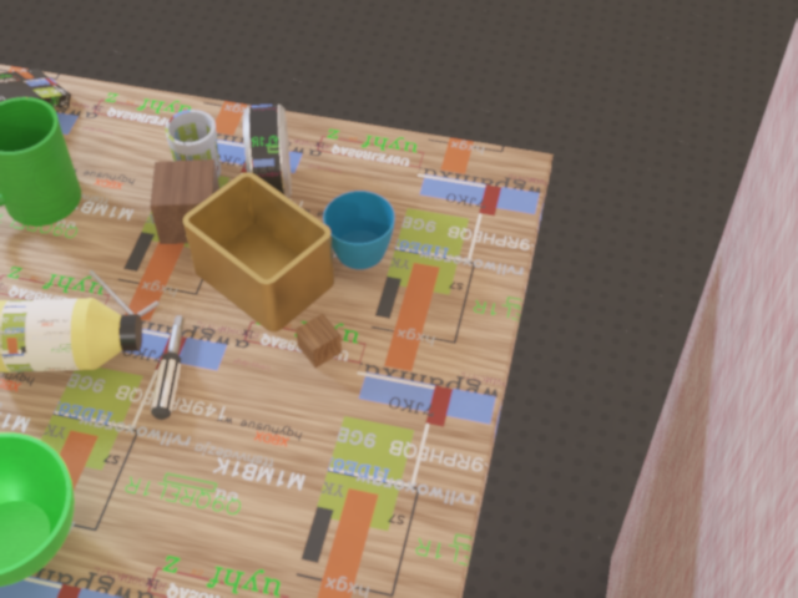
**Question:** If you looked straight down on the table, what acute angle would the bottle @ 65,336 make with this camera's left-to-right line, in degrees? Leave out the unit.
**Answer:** 2

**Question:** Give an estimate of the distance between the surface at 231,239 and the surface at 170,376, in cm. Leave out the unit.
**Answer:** 15.6

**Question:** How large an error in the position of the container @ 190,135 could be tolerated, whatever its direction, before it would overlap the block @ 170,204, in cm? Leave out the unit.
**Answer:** 1.4

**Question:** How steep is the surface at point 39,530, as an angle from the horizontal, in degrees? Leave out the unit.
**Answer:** 0

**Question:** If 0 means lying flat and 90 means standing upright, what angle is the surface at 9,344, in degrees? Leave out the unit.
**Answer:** 49

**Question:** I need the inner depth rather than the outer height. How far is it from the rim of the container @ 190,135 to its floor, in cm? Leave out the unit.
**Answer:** 5.3

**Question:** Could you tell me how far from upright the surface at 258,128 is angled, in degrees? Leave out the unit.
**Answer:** 76

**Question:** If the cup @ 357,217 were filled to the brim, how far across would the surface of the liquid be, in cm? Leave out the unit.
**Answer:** 5.9

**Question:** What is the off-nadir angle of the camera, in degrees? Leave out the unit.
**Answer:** 37

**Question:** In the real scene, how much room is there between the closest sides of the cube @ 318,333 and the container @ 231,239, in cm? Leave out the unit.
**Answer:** 2.3

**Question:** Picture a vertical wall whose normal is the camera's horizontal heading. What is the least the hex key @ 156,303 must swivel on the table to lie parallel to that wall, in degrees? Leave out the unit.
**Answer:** 48

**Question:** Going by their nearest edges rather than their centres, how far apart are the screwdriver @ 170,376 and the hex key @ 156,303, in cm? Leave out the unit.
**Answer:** 2.7

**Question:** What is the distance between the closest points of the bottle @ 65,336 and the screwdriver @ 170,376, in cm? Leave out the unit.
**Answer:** 1.8

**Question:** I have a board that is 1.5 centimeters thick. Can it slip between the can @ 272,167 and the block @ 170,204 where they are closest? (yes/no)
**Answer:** yes

